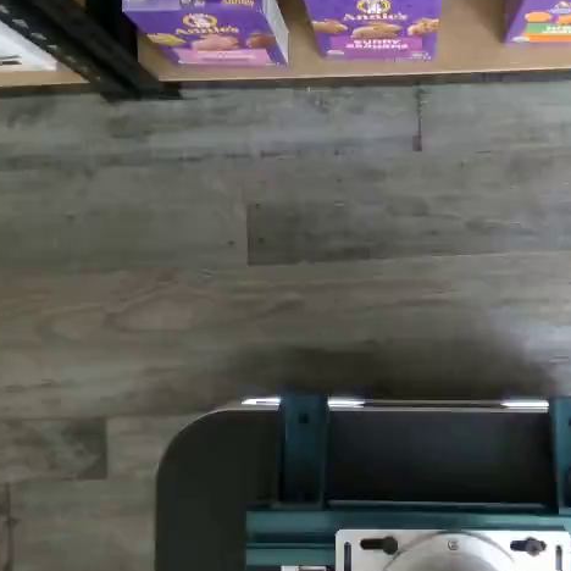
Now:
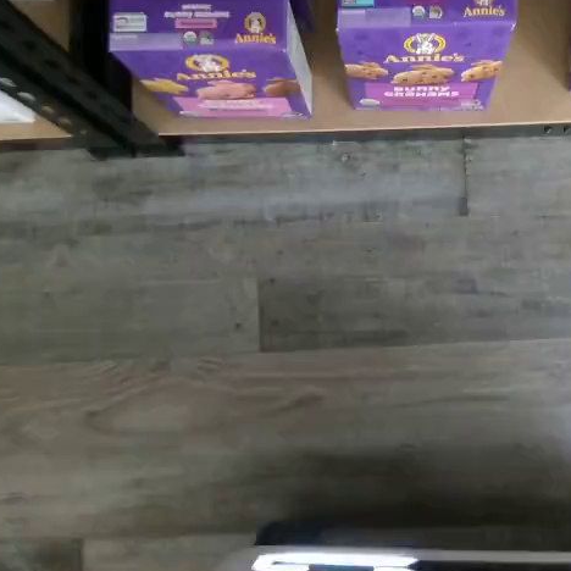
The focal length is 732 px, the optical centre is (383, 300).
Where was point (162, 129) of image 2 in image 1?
[163, 76]
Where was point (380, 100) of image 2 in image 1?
[343, 51]
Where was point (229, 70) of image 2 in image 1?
[218, 26]
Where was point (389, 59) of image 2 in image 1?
[347, 17]
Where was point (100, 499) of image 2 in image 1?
[119, 385]
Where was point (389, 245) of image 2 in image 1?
[356, 176]
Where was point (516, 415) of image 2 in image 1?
[460, 316]
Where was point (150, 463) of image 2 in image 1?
[159, 355]
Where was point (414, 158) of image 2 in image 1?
[376, 101]
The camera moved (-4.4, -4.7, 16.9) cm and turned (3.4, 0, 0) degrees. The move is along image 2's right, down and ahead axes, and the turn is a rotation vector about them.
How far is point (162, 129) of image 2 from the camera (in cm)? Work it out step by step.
Match in image 1: (163, 76)
Lens distortion: small
With the camera's turn undone = (163, 76) rotated by (-3.4, 0, 0) degrees = (167, 123)
Parallax in y = 123 - 129 = -6 px, too small to triangulate
Depth by eye ~ 77.1 cm
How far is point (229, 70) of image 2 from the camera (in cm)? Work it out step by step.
Match in image 1: (218, 26)
Lens distortion: small
With the camera's turn undone = (218, 26) rotated by (-3.4, 0, 0) degrees = (221, 75)
Parallax in x = 221 - 229 = -8 px, too small to triangulate
Depth by eye ~ 61.5 cm
